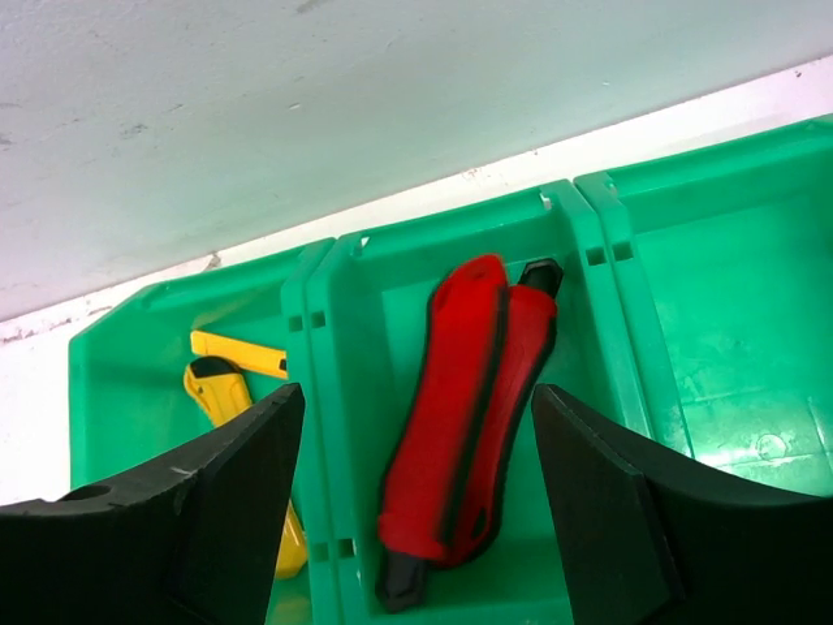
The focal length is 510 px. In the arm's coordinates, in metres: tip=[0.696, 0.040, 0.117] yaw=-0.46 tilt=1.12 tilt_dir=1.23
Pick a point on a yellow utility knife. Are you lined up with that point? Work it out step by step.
Yellow utility knife: pixel (228, 391)
Where the gripper would land, going straight down: (457, 413)
Error right in the picture ~ -0.133 m
Error up in the picture ~ 0.018 m
Picture right, in the arm's axes = (cos(yaw), sin(yaw)) = (cos(-0.46), sin(-0.46)) = (0.896, -0.444)
Picture up, in the arm's axes = (-sin(yaw), cos(yaw)) = (0.444, 0.896)
Move = error right * picture right + error up * picture up = -0.133 * (0.896, -0.444) + 0.018 * (0.444, 0.896) = (-0.111, 0.075) m
Goal = tip + move = (0.696, 0.040) + (-0.111, 0.075) = (0.585, 0.115) m
Length of the move = sqrt((-0.111)**2 + 0.075**2) = 0.134 m
Lined up (within 0.02 m)? 0.134 >= 0.02, so no
